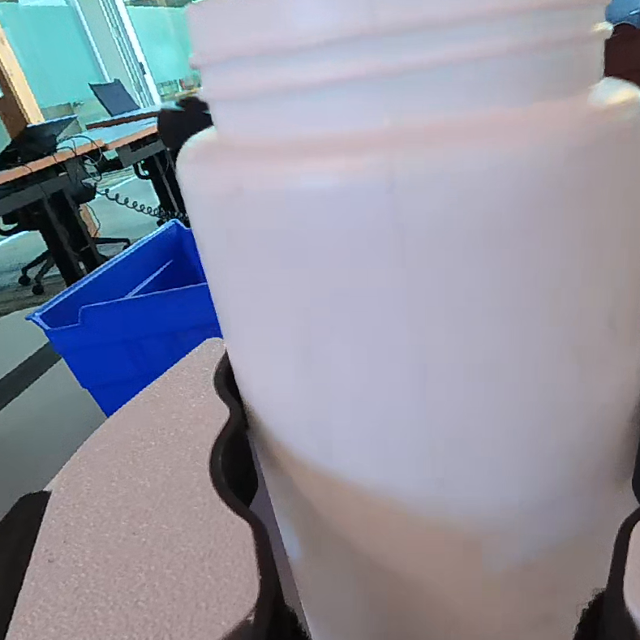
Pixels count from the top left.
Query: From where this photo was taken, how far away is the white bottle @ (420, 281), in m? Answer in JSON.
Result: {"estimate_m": 0.080}
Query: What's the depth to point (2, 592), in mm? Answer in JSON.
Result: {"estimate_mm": 79}
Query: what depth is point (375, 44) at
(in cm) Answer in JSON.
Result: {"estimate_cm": 7.6}
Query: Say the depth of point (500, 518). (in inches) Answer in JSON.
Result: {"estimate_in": 3.7}
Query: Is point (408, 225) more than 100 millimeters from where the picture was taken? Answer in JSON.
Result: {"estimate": false}
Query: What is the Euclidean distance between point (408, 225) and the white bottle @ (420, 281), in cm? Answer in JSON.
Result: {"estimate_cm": 0.7}
